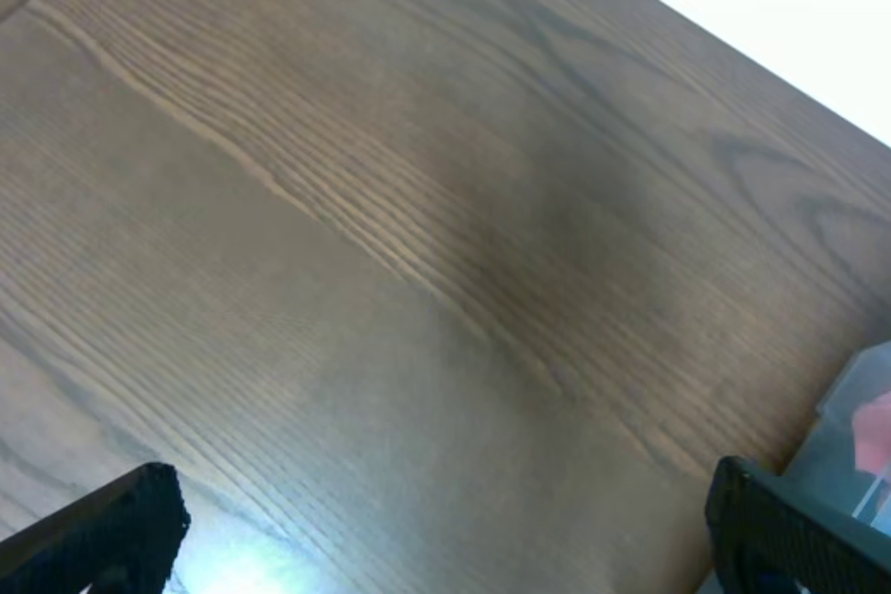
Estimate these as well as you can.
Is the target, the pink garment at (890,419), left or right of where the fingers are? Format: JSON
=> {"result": "right"}
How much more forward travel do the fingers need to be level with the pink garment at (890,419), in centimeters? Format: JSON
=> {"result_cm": 18.9}
